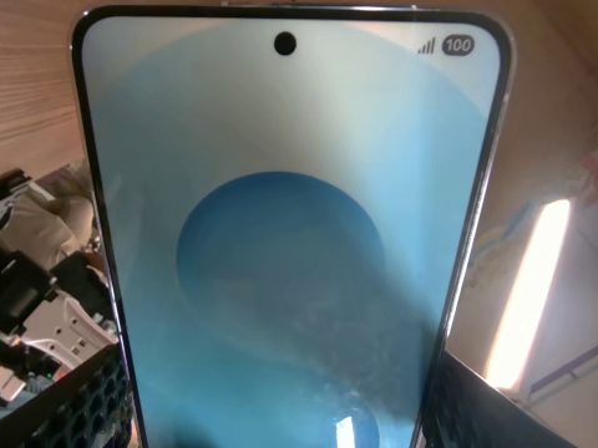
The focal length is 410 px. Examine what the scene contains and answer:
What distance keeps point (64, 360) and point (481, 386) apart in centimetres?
48.1

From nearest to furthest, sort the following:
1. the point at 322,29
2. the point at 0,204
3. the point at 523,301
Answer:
the point at 322,29 → the point at 0,204 → the point at 523,301

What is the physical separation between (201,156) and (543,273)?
2.422 meters

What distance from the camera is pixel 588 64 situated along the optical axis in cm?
79.0

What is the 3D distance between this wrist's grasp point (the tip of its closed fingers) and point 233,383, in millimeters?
11

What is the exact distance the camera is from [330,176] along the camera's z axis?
7.5cm

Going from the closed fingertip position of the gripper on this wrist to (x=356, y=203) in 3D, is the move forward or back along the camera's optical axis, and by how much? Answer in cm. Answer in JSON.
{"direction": "back", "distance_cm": 1.8}

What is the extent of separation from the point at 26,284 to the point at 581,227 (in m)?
2.772

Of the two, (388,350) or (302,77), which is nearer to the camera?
(302,77)

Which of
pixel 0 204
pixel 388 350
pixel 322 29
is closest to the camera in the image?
pixel 322 29

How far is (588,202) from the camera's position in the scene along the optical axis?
2.463 meters

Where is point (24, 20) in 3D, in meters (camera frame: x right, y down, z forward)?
(-0.233, -0.172, 0.328)

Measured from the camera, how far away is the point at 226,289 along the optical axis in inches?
3.33

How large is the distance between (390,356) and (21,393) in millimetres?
1754

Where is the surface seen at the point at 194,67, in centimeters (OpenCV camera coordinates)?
(-1.7, -2.6, 6.7)

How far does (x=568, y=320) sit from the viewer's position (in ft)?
7.369

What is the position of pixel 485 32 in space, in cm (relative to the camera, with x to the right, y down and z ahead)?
(3.0, -3.1, 6.7)

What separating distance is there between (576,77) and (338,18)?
0.945 m

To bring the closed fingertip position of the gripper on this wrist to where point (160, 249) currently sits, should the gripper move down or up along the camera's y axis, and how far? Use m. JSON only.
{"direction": "up", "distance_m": 0.029}

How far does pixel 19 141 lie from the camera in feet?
1.596

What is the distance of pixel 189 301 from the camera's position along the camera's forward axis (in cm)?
8.5

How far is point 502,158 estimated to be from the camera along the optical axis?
34.47 inches

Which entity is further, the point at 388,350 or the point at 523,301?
the point at 523,301

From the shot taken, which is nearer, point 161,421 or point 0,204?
point 161,421

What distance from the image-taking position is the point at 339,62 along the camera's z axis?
0.220 ft

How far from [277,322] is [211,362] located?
0.019 metres

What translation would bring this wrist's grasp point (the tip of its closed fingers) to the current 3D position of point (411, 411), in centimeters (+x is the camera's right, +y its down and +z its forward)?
(3.2, 1.1, 0.3)
